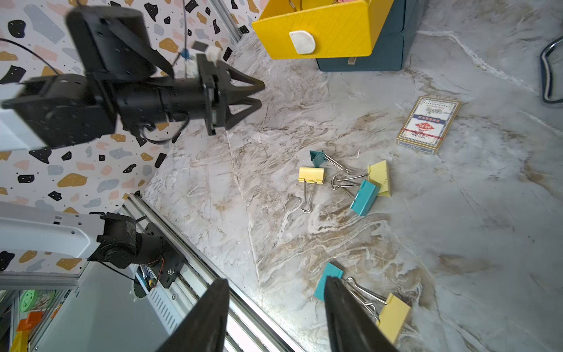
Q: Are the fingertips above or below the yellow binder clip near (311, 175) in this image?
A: Below.
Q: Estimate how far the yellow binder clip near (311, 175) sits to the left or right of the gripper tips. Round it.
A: Right by 6cm.
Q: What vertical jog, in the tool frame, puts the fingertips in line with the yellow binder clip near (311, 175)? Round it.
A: Down by 8cm.
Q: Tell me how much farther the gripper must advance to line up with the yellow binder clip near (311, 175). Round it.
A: Approx. 28cm.
